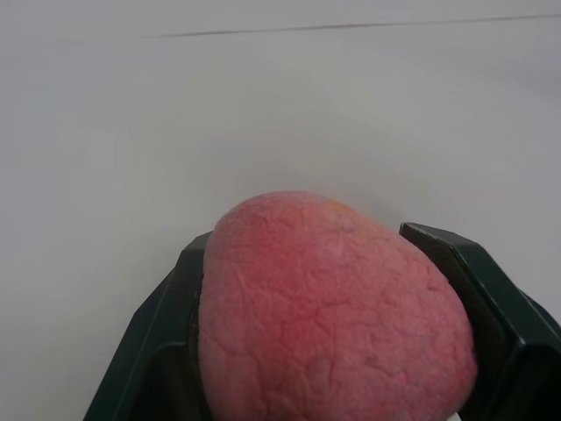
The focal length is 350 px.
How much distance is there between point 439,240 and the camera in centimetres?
7.5

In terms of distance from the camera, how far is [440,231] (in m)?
0.08

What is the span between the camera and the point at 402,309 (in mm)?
56

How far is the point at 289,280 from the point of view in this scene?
0.187 feet

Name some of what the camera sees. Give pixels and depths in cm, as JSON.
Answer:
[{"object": "pink-red peach", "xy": [333, 316], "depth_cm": 5.4}]

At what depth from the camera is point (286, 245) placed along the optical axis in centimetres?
6.0

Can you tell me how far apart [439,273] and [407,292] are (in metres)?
0.01

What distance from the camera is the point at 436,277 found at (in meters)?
0.06

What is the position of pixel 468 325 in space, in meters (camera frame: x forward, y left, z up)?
(0.061, -0.034, -0.020)

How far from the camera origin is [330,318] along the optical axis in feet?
0.18

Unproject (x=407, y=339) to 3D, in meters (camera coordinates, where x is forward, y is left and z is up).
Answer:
(0.054, -0.020, -0.020)

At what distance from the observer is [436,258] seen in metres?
0.07

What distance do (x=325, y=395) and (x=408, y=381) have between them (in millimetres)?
13
